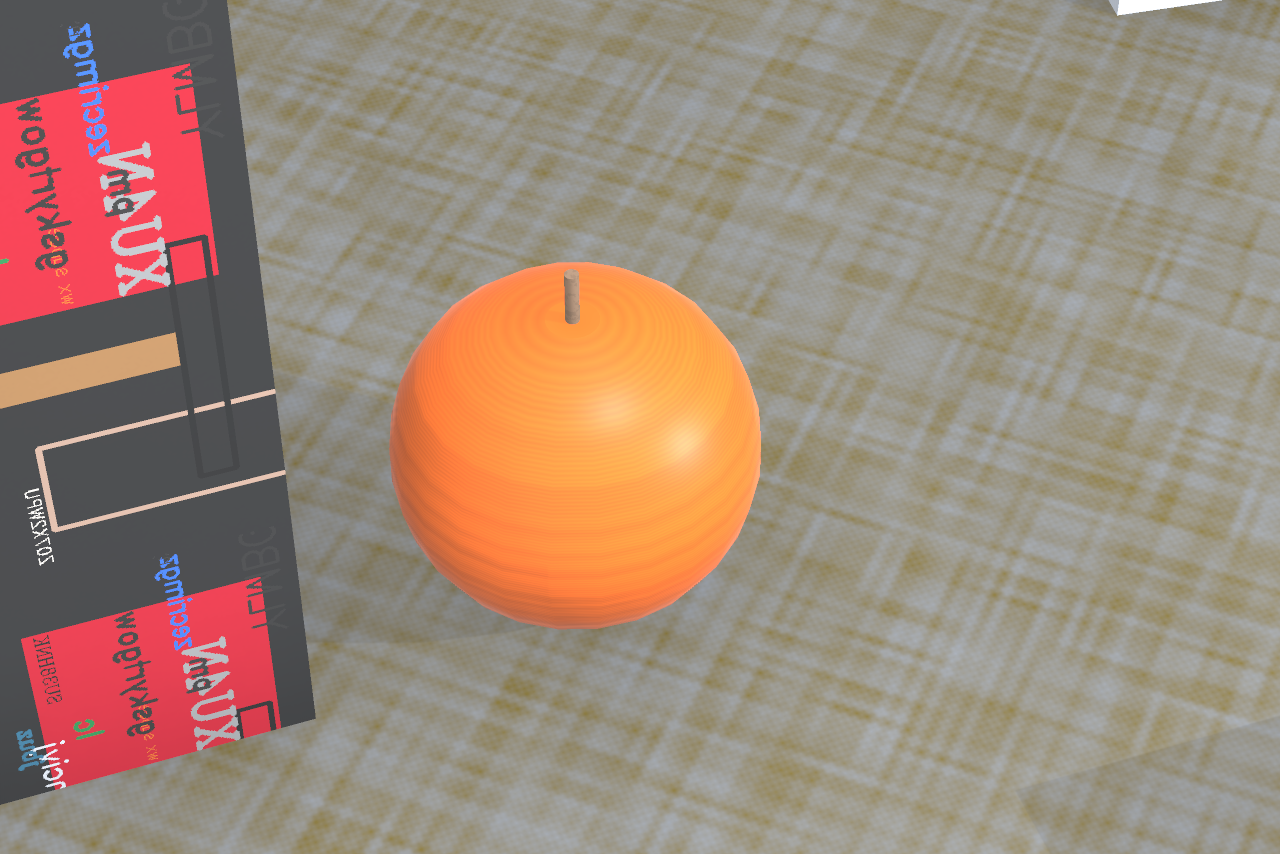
From where this photo was taken, how far away is the point at (x=14, y=393)?
17.0 inches.

what is distance of the point at (x=658, y=831) to the camera
19.3 inches.

Less than 40 inches between the lens and the point at (x=15, y=683)? Write 1 for yes and 0 for no.
1

